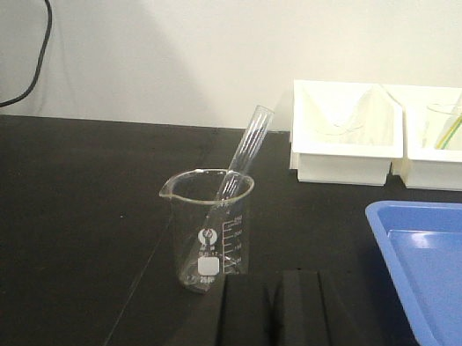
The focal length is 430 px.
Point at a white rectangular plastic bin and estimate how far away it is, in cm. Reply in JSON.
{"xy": [347, 131], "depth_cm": 67.9}
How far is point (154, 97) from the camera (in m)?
0.876
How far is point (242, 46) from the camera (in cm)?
82.4
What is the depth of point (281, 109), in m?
0.869
